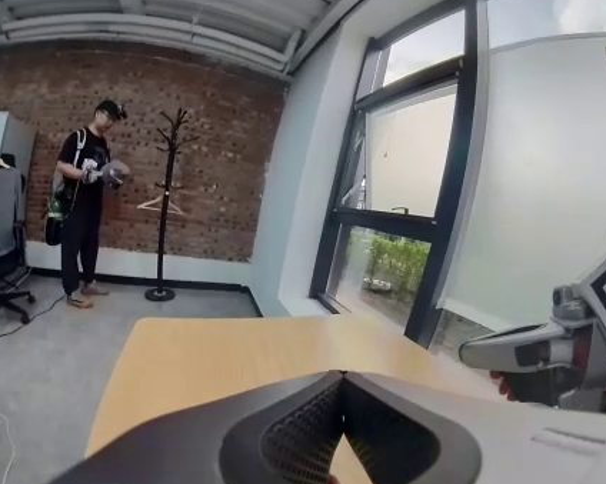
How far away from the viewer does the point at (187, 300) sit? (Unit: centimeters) 202.7 centimeters
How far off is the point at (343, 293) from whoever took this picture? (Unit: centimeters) 159.0 centimeters
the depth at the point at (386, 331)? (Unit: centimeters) 51.3 centimeters
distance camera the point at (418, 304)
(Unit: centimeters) 76.8 centimeters
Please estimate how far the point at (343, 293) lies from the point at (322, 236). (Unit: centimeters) 46.8 centimeters
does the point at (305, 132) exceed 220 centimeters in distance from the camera No
